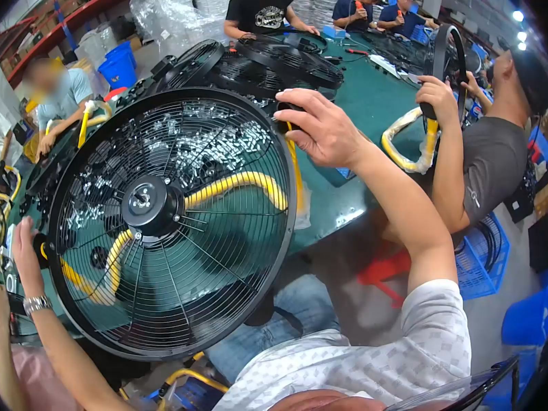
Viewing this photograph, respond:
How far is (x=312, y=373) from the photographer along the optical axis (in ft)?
0.766

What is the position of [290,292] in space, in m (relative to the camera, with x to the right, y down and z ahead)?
(0.050, 0.258, 0.586)

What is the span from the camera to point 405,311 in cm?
23.0

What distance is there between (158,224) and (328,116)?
28.6 cm

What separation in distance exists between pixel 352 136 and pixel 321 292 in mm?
461

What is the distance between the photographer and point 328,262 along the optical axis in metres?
1.164

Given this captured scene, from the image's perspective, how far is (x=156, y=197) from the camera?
270 mm

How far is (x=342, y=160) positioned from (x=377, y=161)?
59 millimetres

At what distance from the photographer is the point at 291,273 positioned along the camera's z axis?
1.134 metres

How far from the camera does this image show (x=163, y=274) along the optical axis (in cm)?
25.8

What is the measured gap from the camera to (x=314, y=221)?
1.640 ft

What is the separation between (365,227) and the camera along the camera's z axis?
3.729ft

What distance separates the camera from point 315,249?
1.195 metres

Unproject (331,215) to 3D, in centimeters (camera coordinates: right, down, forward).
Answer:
(14.0, 2.5, 50.3)

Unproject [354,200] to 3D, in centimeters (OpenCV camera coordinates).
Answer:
(20.5, -1.2, 51.2)
